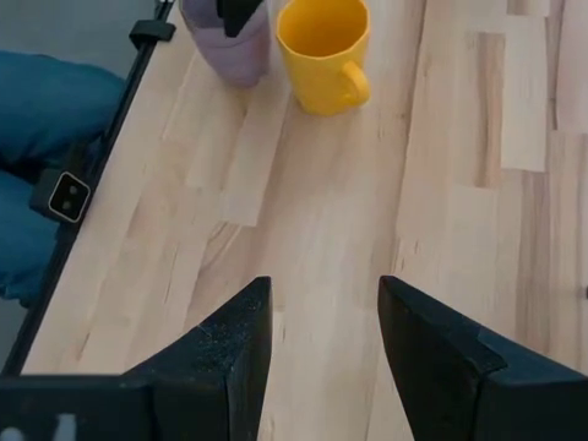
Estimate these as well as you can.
The photo places the surface at (x=477, y=179) at a depth of 0.40m.
From the viewpoint of this photo, the surface at (x=537, y=170) is 0.39m away.
Straight-line distance, the surface at (x=61, y=85) to the surface at (x=464, y=36): 0.63m.
Seen from the camera, the surface at (x=61, y=85) lies at a depth of 0.67m.
As the crow flies, the surface at (x=359, y=20) to the surface at (x=129, y=267) is 0.34m.
Seen from the camera, the surface at (x=359, y=20) lies at a depth of 0.39m.
